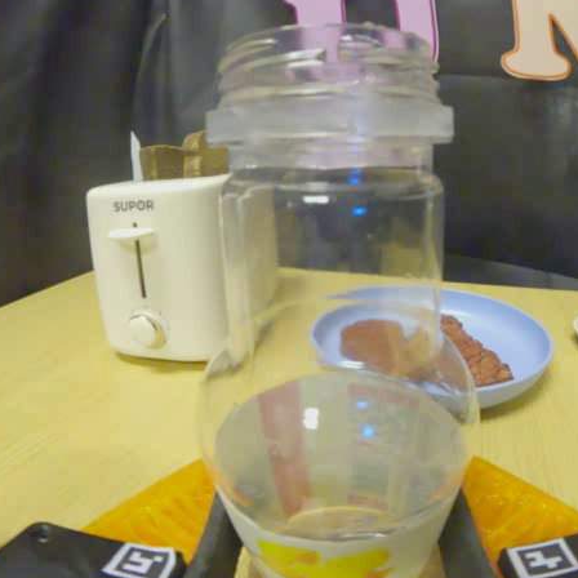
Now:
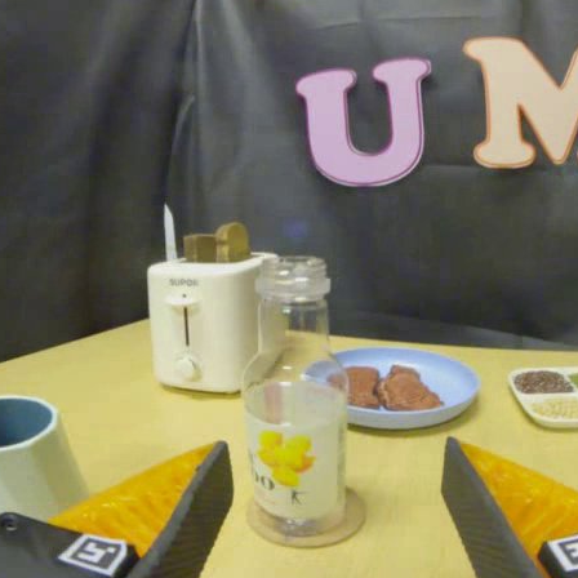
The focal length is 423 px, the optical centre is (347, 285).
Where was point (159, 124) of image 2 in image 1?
[124, 46]
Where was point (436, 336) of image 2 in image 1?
[457, 271]
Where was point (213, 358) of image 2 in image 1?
[178, 313]
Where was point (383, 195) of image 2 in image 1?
hidden
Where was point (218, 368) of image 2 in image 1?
[186, 327]
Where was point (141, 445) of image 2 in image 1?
[83, 450]
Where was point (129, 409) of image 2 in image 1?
[71, 390]
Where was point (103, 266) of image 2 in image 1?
[55, 208]
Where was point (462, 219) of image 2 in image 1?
[485, 138]
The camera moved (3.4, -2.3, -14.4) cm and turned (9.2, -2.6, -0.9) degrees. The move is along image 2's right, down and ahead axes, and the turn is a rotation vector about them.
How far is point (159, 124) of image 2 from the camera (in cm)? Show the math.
In image 1: (124, 46)
Lens distortion: too large to triangulate
Depth ≈ 100.1 cm
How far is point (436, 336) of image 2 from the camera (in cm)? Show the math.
In image 1: (457, 271)
Lens distortion: too large to triangulate
Depth ≈ 86.2 cm
